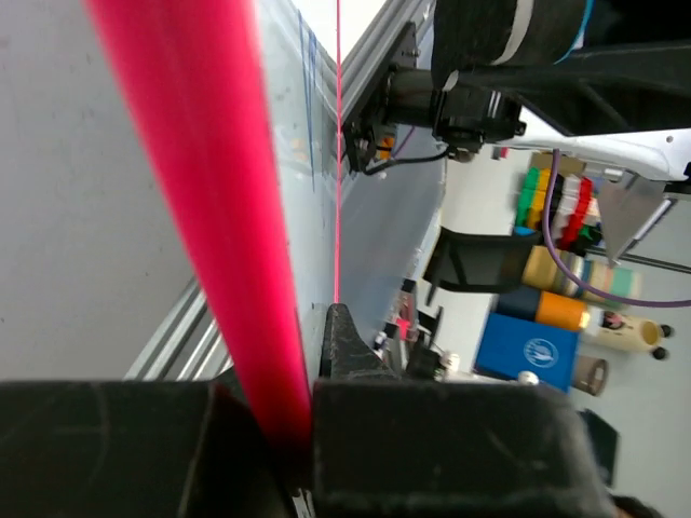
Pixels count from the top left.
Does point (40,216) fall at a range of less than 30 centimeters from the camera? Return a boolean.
True

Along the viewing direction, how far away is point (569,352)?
229.8 centimeters.

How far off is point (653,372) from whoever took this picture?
234.3 centimeters.

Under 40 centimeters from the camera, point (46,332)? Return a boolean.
True

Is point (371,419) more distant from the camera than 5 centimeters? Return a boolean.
False

